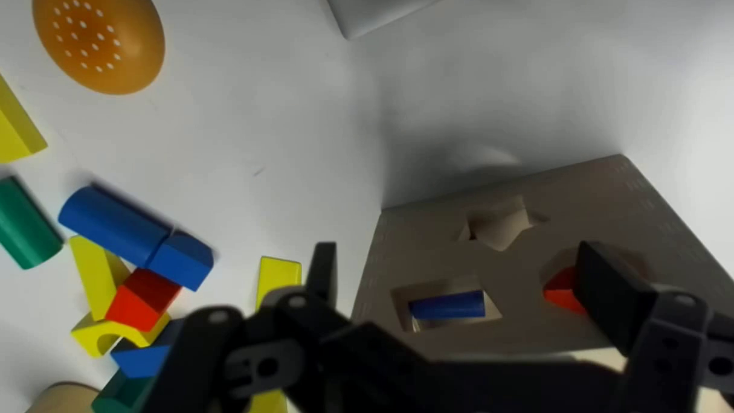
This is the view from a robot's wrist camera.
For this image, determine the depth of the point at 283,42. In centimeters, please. around 22.8 centimeters
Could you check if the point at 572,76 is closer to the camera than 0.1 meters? no
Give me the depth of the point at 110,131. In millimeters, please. around 270 millimeters
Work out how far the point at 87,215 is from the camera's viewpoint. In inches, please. around 10.9 inches
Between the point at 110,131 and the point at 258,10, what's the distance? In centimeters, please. around 12.4 centimeters
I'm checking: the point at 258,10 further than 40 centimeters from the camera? no
